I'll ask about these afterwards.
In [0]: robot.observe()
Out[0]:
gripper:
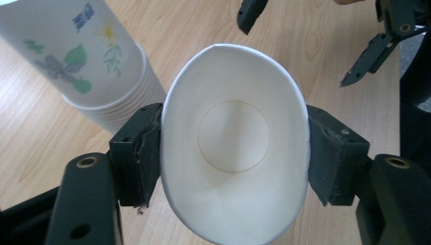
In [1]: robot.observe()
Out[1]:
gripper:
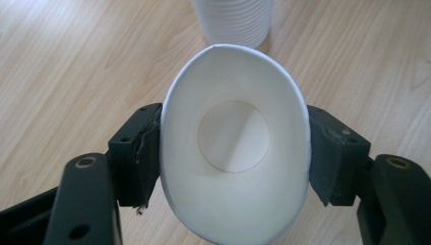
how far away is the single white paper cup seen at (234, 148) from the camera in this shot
In this image, the depth of the single white paper cup seen at (234, 148) is roughly 15.6 centimeters.
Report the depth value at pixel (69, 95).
From the lens, pixel (69, 95) is about 25.7 centimeters away.
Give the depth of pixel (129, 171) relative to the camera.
The distance between the lens and pixel (129, 171) is 7.4 centimeters.
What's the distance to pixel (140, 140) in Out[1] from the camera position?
The distance from the camera to pixel (140, 140) in Out[1] is 7.7 centimeters.
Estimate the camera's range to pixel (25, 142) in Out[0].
Along the camera's viewing axis, pixel (25, 142) in Out[0] is 27.0 centimeters out.
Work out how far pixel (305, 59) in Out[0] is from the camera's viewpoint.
The distance from the camera to pixel (305, 59) in Out[0] is 28.4 centimeters.
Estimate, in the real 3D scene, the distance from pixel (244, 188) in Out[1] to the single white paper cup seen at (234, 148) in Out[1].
The distance separating pixel (244, 188) in Out[1] and the single white paper cup seen at (234, 148) in Out[1] is roughly 3.7 centimeters.
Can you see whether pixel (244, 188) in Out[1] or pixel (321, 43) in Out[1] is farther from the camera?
As for pixel (244, 188) in Out[1] and pixel (321, 43) in Out[1], the farther away is pixel (321, 43) in Out[1].
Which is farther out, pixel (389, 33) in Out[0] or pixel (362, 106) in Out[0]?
Between pixel (389, 33) in Out[0] and pixel (362, 106) in Out[0], the object deeper in the scene is pixel (362, 106) in Out[0].
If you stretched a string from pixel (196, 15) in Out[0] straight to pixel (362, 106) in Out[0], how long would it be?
Straight-line distance, pixel (196, 15) in Out[0] to pixel (362, 106) in Out[0]: 25.7 centimeters.
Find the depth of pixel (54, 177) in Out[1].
The camera sees pixel (54, 177) in Out[1] at a depth of 24.1 centimeters.
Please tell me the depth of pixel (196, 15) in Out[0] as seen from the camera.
The distance from the camera to pixel (196, 15) in Out[0] is 33.3 centimeters.
